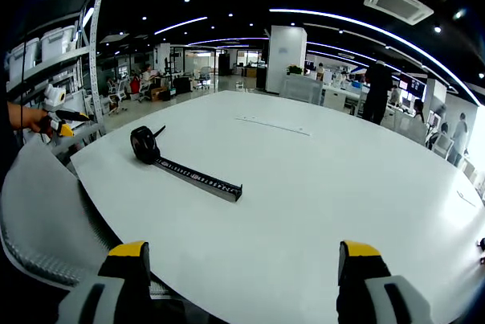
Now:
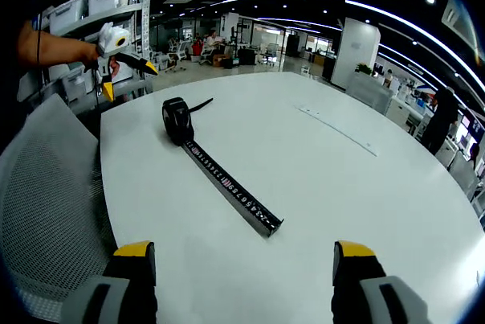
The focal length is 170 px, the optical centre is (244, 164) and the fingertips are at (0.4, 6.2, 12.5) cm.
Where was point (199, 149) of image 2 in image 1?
[167, 161]
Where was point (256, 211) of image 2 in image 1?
[222, 187]
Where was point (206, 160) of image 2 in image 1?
[175, 167]
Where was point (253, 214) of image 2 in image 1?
[221, 189]
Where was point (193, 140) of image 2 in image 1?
[160, 157]
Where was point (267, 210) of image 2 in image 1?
[229, 183]
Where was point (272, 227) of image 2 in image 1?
[237, 194]
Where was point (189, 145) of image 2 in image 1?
[159, 161]
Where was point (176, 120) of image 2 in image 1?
[145, 144]
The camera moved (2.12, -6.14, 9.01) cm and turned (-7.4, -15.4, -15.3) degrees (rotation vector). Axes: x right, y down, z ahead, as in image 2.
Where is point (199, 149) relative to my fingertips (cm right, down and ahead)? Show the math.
Match in image 1: (167, 161)
Lens distortion: too large to triangulate
Depth by eye: about 31.1 cm
Right of the camera: about -8.5 cm
Down from the camera: about -2.8 cm
From the fingertips = (right, down, depth) - fingertips = (-8.5, -2.8, 31.1) - (0.4, 6.2, 12.5) = (-8.9, -9.0, 18.6) cm
Would the fingertips close on that exact spot? no
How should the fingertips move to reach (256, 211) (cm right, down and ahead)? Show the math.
Match in image 1: (222, 187)
Lens distortion: small
Corrected for the turn = (222, 187) rotated by (7.4, 15.4, 15.3) degrees = (265, 165)
Shift in y = 165 - 211 = -46 px
Pixels from centre = 165 - 164 = 1 px
Depth = (focal length * move down - pixels from centre * move ahead) / shift = (170 * (-6.14) - 1 * 9.01) / (-46) = (-1043.8 - 9.01) / (-46) = -1052.81 / (-46) = 22.9 cm
Right of the camera: about 1.6 cm
Down from the camera: about 6.6 cm
From the fingertips = (right, down, depth) - fingertips = (1.6, 6.6, 22.9) - (0.4, 6.2, 12.5) = (1.2, 0.4, 10.4) cm
Would the fingertips close on that exact spot? no
